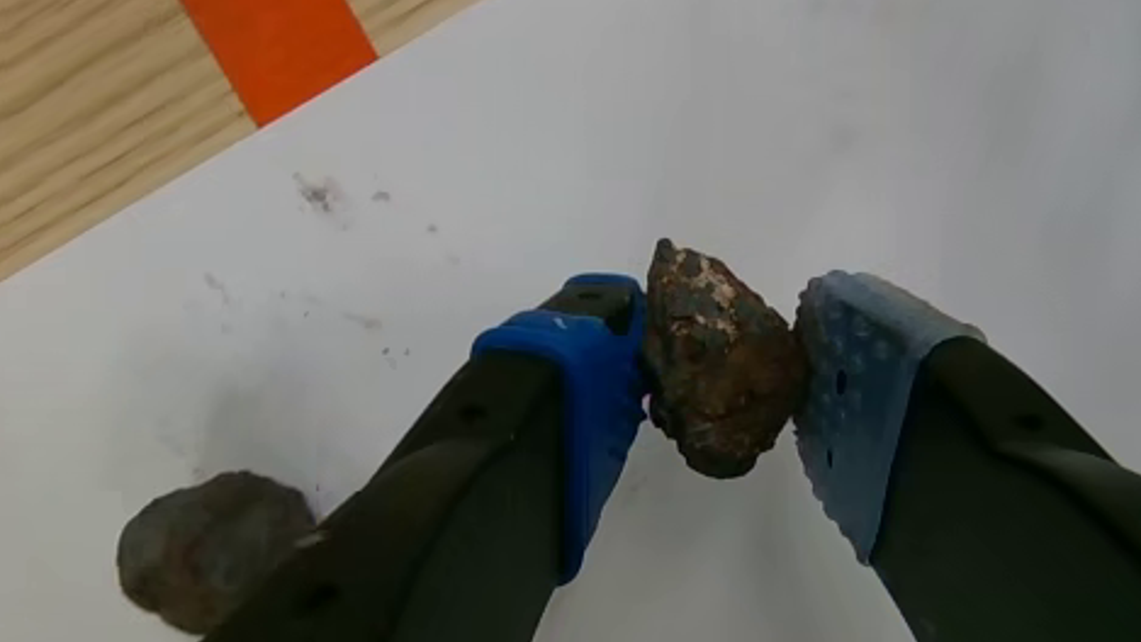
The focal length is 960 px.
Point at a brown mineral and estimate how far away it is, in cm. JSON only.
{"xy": [721, 356], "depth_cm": 12.7}
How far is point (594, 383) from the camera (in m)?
0.118
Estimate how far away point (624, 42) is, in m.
0.139
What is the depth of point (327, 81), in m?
0.136
